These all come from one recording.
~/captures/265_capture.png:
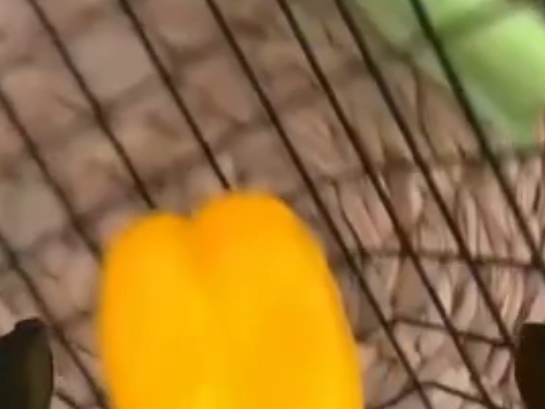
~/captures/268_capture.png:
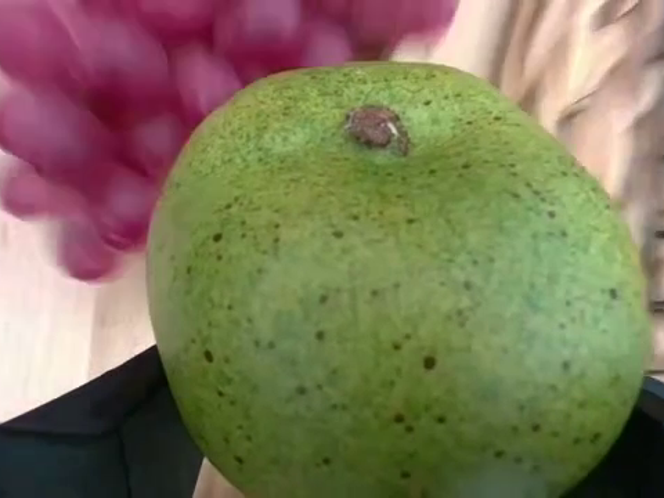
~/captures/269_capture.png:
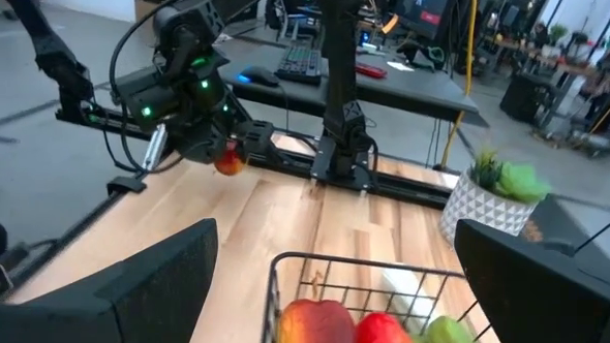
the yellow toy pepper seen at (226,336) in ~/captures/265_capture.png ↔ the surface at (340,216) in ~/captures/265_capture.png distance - 10.2 cm
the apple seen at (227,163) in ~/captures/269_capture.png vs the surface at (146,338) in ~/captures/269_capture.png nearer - The surface at (146,338) in ~/captures/269_capture.png
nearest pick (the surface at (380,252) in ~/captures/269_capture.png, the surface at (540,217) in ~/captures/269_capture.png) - The surface at (380,252) in ~/captures/269_capture.png
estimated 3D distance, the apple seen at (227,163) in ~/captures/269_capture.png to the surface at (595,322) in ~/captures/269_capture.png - 54.3 cm
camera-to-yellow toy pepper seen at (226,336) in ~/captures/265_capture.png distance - 15.1 cm
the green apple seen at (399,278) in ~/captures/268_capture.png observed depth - 5.3 cm
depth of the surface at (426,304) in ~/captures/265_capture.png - 25.2 cm
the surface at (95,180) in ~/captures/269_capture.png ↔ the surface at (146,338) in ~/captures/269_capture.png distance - 213.1 cm
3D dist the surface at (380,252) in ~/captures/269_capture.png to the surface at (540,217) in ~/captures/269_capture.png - 274.1 cm
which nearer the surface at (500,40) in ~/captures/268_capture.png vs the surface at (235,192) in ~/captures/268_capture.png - The surface at (235,192) in ~/captures/268_capture.png
